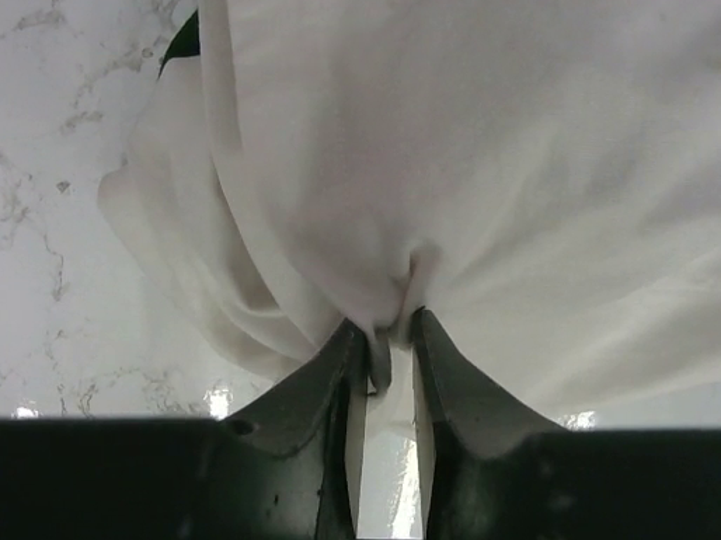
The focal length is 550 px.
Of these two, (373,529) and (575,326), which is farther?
(373,529)

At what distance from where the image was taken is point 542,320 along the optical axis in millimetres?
183

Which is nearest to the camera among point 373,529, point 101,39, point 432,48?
point 432,48

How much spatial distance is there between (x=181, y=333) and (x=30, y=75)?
0.11 meters

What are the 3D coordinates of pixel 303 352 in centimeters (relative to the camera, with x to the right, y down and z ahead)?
(-1.8, 2.7, 17.9)

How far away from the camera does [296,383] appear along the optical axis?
96 mm

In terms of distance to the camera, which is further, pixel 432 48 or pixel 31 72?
pixel 31 72

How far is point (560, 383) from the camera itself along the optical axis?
0.664ft

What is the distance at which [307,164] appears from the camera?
0.535 ft

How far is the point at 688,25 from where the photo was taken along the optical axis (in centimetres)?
17.2

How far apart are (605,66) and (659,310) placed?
87 mm

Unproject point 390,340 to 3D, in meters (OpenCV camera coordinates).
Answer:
(0.008, 0.019, 0.148)

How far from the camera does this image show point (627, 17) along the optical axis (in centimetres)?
16.9

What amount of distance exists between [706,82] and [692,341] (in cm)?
9.0

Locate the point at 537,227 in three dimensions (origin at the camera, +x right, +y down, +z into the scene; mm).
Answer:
(55, -13, 168)

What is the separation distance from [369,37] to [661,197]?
4.14 inches

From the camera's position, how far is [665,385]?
7.71 inches

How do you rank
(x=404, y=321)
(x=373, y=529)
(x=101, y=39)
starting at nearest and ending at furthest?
(x=404, y=321), (x=101, y=39), (x=373, y=529)

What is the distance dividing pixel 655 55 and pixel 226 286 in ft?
0.51

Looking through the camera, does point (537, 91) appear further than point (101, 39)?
No

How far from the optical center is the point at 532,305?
17.6 centimetres

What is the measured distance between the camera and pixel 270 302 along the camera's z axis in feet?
0.57

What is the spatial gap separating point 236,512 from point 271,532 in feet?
0.04
